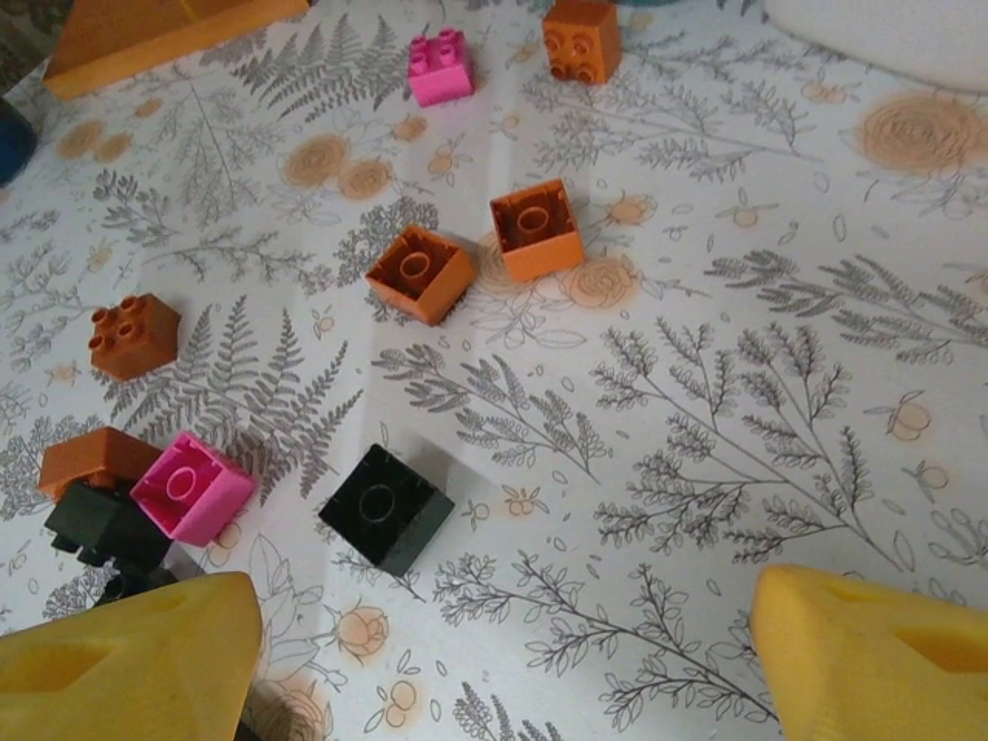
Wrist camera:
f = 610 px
1. Report the distance the small magenta pink plastic brick @ (193, 490) lies ahead of the fingertips along the gripper's heading. (in millimetres)
118
2. In image terms, is the small magenta pink plastic brick @ (193, 490) left of the end effector? Answer yes or no.
Yes
